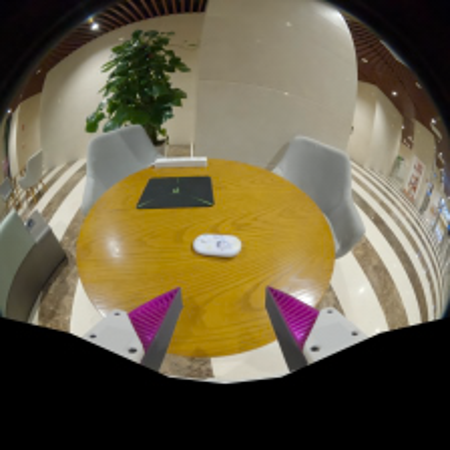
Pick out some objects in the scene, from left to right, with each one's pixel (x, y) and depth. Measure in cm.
grey chair: [113, 155]; 102.5 cm
black mouse pad: [161, 191]; 57.8 cm
white rectangular box: [167, 161]; 71.9 cm
white oval device: [207, 244]; 39.0 cm
grey chair: [320, 169]; 109.8 cm

